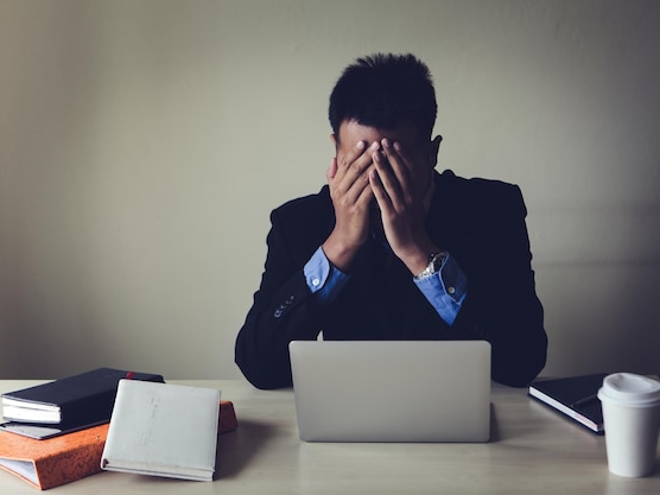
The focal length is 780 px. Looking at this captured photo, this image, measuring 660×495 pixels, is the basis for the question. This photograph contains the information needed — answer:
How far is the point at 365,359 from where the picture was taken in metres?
1.22

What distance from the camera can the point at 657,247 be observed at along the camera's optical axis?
245 centimetres

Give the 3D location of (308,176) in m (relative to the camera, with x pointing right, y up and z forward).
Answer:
(-0.07, 0.23, 2.51)

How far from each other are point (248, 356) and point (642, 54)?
1562mm

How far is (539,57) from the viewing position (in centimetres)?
238

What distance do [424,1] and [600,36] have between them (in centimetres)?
54

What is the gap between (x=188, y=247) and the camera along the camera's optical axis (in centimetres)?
259

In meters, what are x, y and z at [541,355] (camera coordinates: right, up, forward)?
(0.44, -0.23, 1.61)

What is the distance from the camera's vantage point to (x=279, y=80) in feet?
8.12

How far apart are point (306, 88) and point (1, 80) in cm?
100

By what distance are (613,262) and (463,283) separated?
1.05 meters

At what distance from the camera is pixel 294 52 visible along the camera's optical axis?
245 cm

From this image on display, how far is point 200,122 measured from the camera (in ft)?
8.25

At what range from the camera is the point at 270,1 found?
2436 millimetres

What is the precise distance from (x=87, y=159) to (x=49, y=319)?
1.89 ft

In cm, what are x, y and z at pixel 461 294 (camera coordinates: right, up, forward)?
(27, -10, 162)

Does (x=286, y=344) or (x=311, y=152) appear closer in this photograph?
(x=286, y=344)

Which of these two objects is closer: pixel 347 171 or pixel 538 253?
pixel 347 171

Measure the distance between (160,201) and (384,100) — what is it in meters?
1.11

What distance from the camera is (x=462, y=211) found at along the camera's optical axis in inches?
74.8

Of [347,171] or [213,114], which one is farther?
[213,114]
